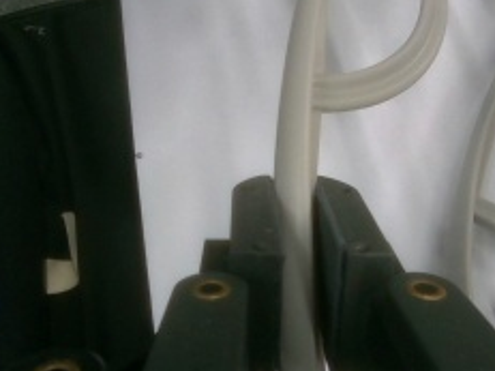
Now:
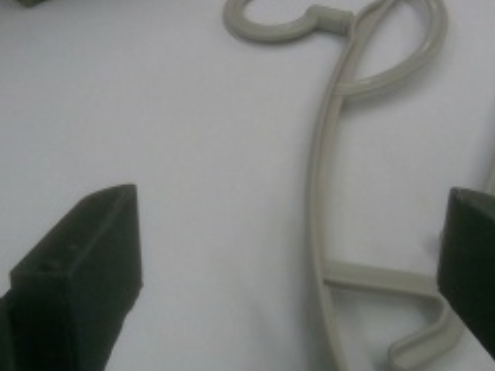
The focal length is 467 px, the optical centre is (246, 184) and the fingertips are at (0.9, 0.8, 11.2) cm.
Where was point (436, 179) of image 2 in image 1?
out of view
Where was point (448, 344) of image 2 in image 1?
out of view
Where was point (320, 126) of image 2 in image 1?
out of view
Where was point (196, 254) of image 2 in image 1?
[348, 154]
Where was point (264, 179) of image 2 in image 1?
[435, 100]
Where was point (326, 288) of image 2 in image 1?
[472, 222]
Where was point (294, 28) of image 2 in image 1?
out of view
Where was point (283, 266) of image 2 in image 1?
[432, 190]
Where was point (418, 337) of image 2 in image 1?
out of view
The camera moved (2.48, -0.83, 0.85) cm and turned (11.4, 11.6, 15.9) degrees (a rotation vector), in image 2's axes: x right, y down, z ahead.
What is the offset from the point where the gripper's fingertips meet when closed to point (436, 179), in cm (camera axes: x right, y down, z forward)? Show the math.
Match in image 1: out of view, so can't triangulate
Depth ≈ 21.6 cm
Right of the camera = (x − centre x) × depth / focal length = (436 − 246) × 21.6 / 467 = 8.8 cm
Down from the camera = (y − centre y) × depth / focal length = (179 − 184) × 21.6 / 467 = -0.2 cm
Offset = (right, down, depth) − fingertips = (8.8, -0.2, 21.6) − (0.9, 0.8, 11.2) = (7.9, -1.0, 10.4) cm
Is that point where the fingertips would close? no
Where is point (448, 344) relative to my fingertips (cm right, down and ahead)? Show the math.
Match in image 1: out of view, so can't triangulate
Depth ≈ 16.9 cm
Right of the camera = (x − centre x) × depth / focal length = (448 − 246) × 16.9 / 467 = 7.3 cm
Down from the camera = (y − centre y) × depth / focal length = (344 − 184) × 16.9 / 467 = 5.8 cm
Offset = (right, down, depth) − fingertips = (7.3, 5.8, 16.9) − (0.9, 0.8, 11.2) = (6.4, 5.0, 5.7) cm
Is that point where the fingertips would close? no
